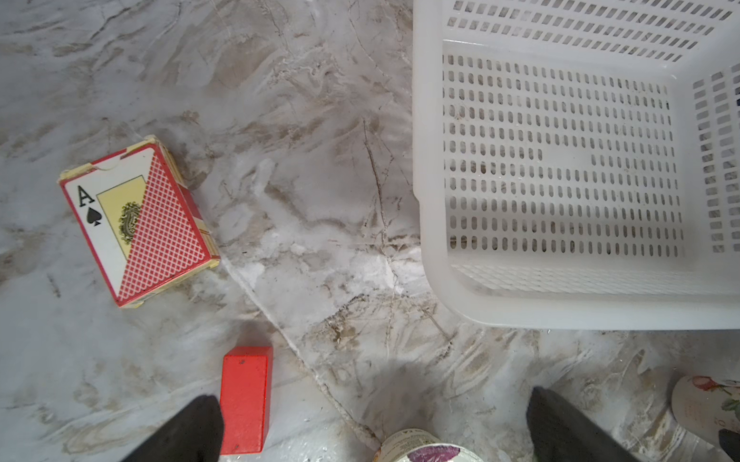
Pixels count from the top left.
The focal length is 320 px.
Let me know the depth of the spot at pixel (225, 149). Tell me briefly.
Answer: The depth is 25.2 cm.
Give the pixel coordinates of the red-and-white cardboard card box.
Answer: (137, 222)
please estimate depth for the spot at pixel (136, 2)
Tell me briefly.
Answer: The depth is 25.5 cm.
